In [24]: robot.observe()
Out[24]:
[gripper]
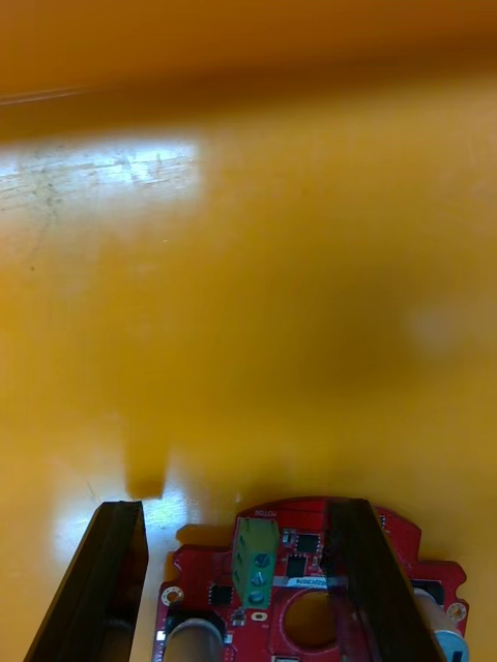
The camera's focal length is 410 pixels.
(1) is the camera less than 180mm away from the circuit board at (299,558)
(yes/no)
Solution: yes
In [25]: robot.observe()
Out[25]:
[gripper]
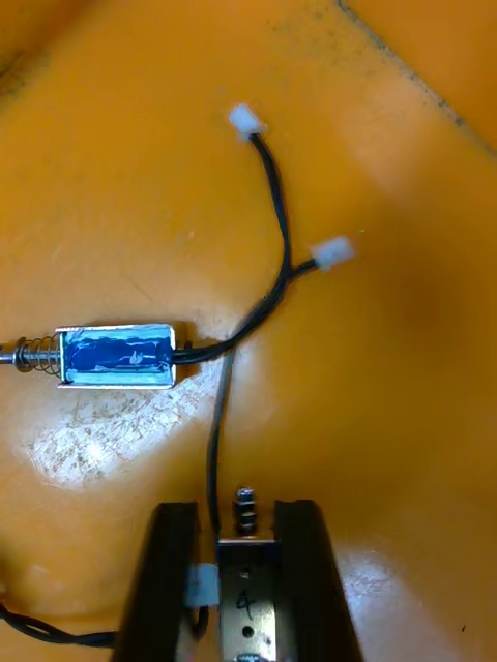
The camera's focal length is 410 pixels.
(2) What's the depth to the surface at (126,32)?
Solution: roughly 110mm
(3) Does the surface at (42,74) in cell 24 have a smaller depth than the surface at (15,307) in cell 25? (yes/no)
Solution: yes
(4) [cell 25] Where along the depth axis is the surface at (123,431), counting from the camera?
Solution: roughly 112mm
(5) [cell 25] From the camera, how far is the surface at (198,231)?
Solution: roughly 110mm
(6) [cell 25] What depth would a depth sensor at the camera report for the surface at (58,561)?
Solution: roughly 113mm
